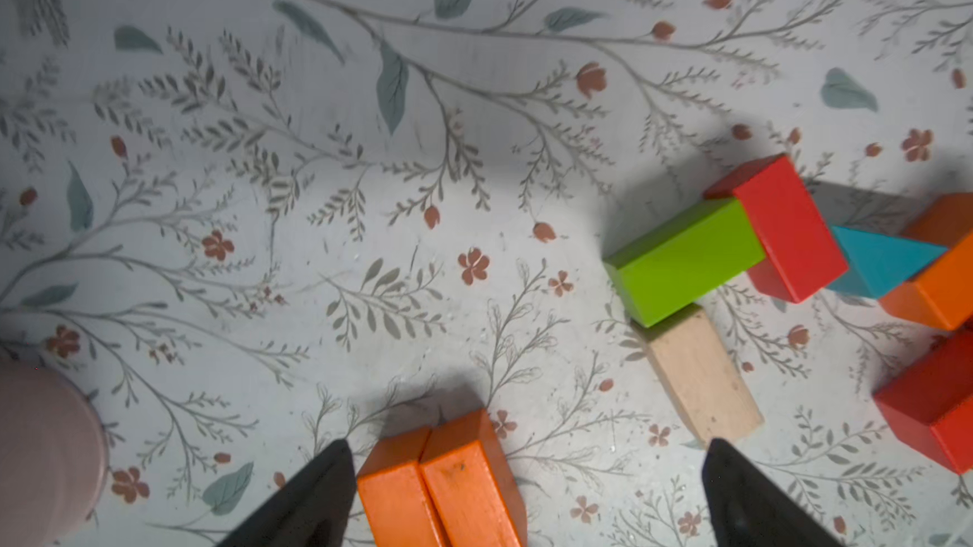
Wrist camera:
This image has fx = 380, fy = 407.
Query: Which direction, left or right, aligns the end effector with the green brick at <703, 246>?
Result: right
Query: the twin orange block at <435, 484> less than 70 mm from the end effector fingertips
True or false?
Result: false
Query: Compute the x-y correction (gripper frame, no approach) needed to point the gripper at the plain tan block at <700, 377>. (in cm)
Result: right by 7.8, down by 3.8
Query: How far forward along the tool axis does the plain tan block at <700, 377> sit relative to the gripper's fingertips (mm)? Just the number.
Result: 63
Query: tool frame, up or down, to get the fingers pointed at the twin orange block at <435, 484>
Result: down
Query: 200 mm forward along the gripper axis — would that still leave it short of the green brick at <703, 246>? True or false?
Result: false
